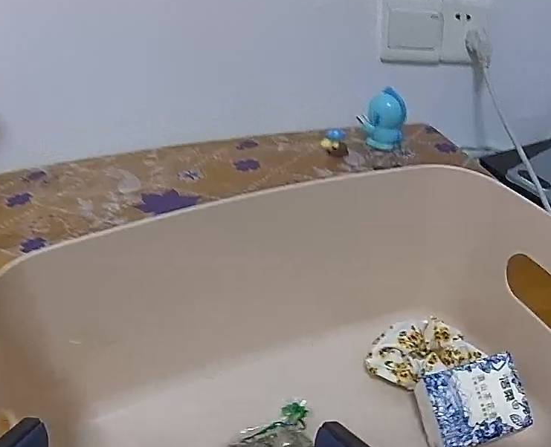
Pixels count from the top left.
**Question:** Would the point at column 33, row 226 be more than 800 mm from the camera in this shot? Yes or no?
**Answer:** no

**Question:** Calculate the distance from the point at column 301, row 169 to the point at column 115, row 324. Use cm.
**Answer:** approx 35.1 cm

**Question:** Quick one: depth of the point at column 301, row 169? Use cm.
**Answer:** Maybe 59.9 cm.

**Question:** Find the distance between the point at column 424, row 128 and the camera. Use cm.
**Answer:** I'd say 71.2 cm.

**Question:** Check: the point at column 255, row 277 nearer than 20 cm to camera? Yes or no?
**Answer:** no

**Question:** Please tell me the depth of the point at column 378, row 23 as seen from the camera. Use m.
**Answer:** The point at column 378, row 23 sits about 0.646 m away.

